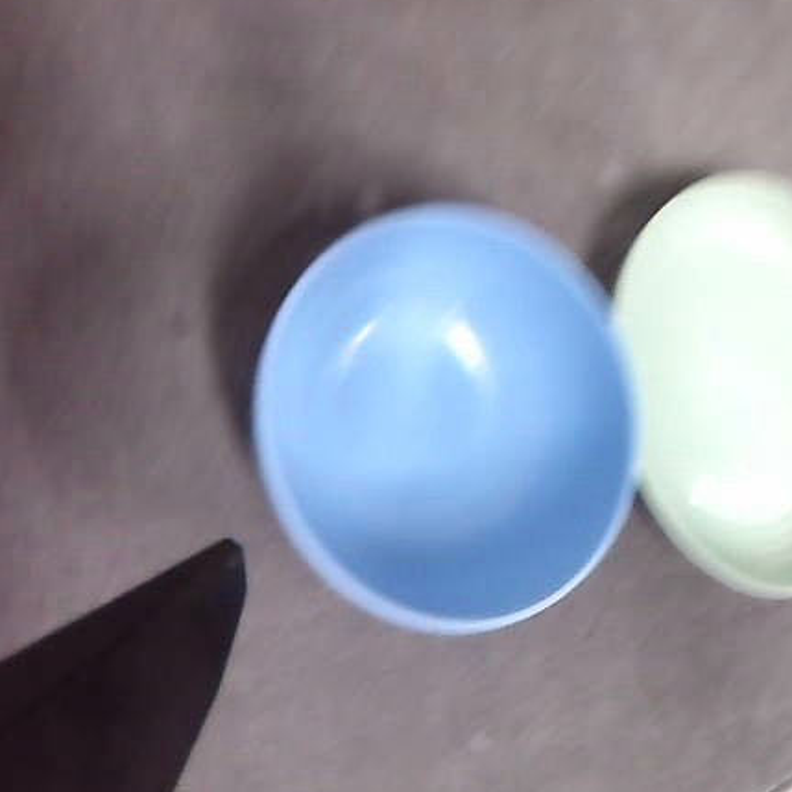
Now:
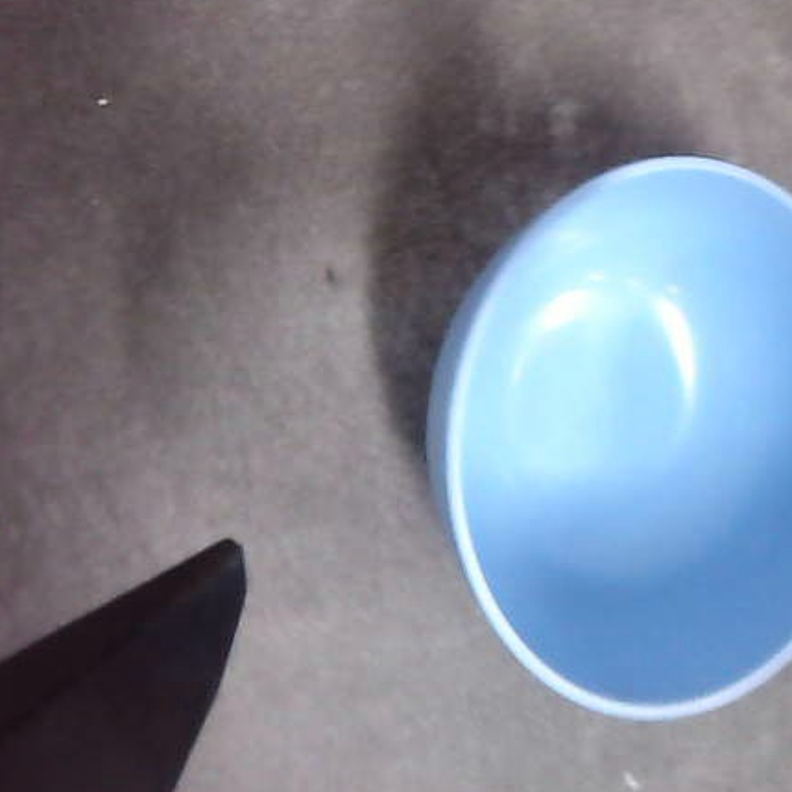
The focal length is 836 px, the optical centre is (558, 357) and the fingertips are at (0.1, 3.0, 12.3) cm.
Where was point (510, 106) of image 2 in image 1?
[324, 190]
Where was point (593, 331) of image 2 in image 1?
[396, 356]
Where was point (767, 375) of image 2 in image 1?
[542, 387]
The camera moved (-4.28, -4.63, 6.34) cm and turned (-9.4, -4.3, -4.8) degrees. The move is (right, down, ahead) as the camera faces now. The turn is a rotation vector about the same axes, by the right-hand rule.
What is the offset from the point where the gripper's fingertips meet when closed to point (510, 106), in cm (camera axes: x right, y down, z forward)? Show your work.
In image 1: (324, 190)
Lens distortion: small
Corrected for the turn = (324, 190) rotated by (9.4, 4.3, 4.8) degrees = (402, 28)
Shift in x = 402 − 510 = -108 px
Pixels from centre = 402 − 558 = -156 px
Depth = (focal length × move right − pixels from centre × move ahead) ÷ shift = (836 × (-4.28) − (-156) × 6.34) ÷ (-108) = (-3578.08 − (-989.04)) ÷ (-108) = -2589.04 ÷ (-108) = 24.0 cm
Right of the camera = (x − centre x) × depth ÷ focal length = (510 − 558) × 24.0 ÷ 836 = -1.4 cm
Down from the camera = (y − centre y) × depth ÷ focal length = (106 − 357) × 24.0 ÷ 836 = -7.2 cm
From the fingertips = (right, down, depth) − fingertips = (-1.4, -7.2, 24.0) − (0.1, 3.0, 12.3) = (-1.5, -10.2, 11.7) cm
Between the fingers? no
